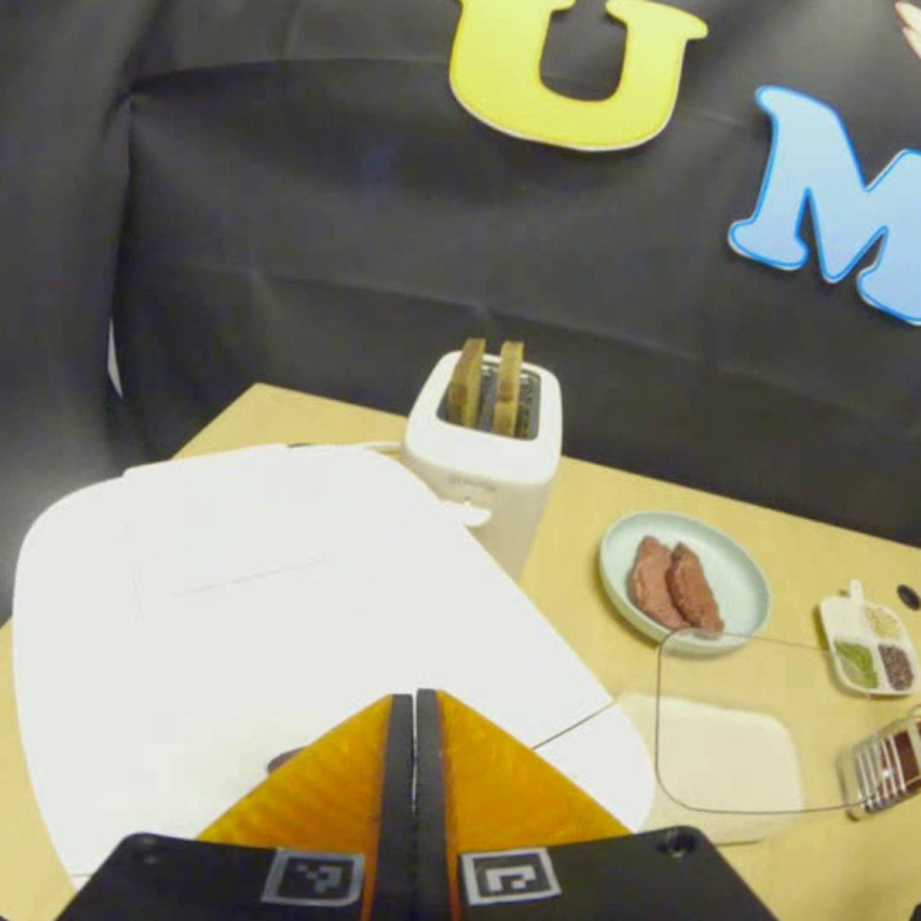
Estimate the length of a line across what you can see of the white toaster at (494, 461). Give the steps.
Actual size: about 12.9 cm
Edges: (406, 433), (551, 480)
Size in the image = sqrt((551 - 406)^2 + (480 - 433)^2) = 152 px
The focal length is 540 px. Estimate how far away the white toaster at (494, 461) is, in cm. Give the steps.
Depth = focal length * actual size / size in the image = 540 * 12.9 / 152 = 45.8 cm
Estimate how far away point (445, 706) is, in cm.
13.3
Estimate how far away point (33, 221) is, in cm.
57.8
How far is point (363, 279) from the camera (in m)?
0.727
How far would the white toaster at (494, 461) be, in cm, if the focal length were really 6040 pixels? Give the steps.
Depth = focal length * actual size / size in the image = 6040 * 12.9 / 152 = 512.6 cm
